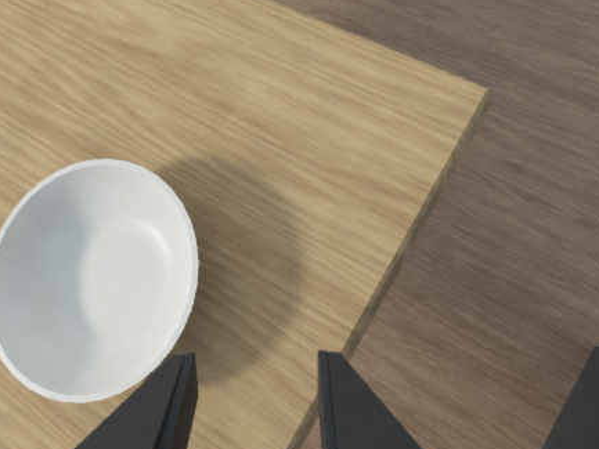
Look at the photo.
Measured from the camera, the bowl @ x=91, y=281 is 11.8 inches away.
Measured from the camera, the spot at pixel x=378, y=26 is 51.8 inches away.
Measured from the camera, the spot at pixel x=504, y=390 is 43.6 inches away.
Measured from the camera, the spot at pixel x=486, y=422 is 43.5 inches away.
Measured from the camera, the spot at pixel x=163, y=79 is 12.6 inches away.
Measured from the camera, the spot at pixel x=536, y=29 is 48.1 inches away.
